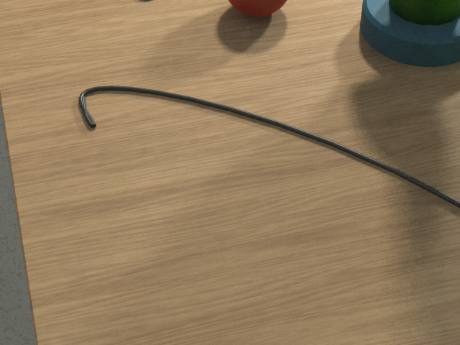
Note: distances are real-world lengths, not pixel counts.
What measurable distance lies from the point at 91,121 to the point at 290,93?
7.83 inches

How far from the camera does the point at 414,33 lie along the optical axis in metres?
0.906

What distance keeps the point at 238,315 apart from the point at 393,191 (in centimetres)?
19.4

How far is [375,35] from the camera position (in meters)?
0.928

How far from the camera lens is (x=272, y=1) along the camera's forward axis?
953mm

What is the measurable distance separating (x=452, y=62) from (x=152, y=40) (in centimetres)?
31.7

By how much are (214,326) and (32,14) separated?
1.561ft

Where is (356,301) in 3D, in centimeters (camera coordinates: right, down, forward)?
(10.0, 10.2, 70.3)

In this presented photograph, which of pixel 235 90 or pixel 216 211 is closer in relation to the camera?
pixel 216 211

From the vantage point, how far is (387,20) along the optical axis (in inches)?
36.33

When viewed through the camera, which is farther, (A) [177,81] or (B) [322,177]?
(A) [177,81]

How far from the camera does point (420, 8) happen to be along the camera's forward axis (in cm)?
90.5

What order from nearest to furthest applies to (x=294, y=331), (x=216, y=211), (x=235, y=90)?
(x=294, y=331)
(x=216, y=211)
(x=235, y=90)

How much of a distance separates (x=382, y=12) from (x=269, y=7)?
0.395 ft

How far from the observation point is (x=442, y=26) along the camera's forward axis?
35.99 inches

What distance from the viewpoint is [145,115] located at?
2.846ft

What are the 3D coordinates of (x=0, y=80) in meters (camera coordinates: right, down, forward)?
(-0.234, -0.094, 0.908)

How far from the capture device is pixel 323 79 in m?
0.908

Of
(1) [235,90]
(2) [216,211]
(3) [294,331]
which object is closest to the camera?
(3) [294,331]

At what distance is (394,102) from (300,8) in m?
0.187

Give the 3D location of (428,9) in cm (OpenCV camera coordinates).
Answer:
(20.1, -16.5, 90.4)

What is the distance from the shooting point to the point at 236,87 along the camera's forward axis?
0.899 m

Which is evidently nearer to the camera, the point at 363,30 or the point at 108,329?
the point at 108,329
